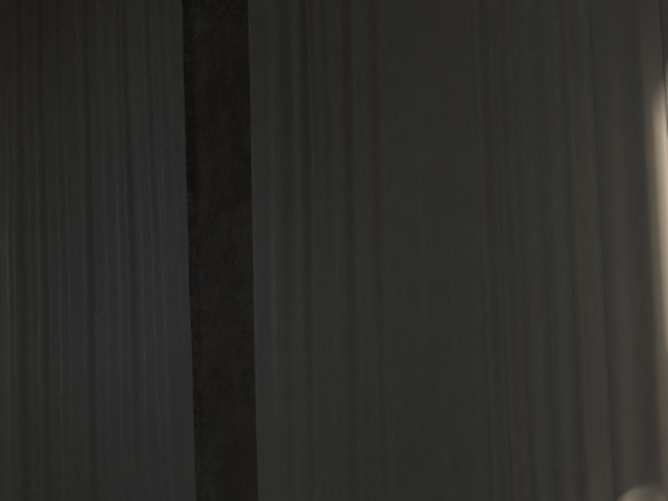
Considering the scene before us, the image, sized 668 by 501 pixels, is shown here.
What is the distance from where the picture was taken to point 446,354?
9.72 m

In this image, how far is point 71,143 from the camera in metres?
13.7

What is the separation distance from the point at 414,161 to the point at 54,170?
525 cm

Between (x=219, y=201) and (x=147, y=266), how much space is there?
3.48 feet

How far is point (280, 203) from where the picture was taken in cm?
1124

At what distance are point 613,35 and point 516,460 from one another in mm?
3064

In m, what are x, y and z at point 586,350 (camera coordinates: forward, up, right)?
(8.81, -0.71, 1.77)

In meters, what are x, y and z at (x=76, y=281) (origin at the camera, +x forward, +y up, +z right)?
(13.35, -0.33, -2.76)

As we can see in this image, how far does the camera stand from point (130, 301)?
495 inches

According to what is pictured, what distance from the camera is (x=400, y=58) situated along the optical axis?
34.4 feet

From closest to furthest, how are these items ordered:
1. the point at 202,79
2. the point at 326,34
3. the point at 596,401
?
the point at 596,401
the point at 326,34
the point at 202,79

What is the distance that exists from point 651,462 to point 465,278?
2.13 meters

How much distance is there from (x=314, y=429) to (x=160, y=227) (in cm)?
304

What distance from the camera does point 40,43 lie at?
1444cm

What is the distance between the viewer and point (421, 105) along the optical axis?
10.3 m

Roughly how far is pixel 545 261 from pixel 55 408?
6312 millimetres

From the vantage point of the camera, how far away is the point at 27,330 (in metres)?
14.0

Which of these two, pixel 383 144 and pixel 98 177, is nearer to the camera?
pixel 383 144

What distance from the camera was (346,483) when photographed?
1014cm

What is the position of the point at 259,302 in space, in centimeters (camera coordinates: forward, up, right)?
(1125, -47, -68)

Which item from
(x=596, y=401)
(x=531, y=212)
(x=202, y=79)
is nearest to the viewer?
(x=596, y=401)

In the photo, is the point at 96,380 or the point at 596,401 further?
the point at 96,380
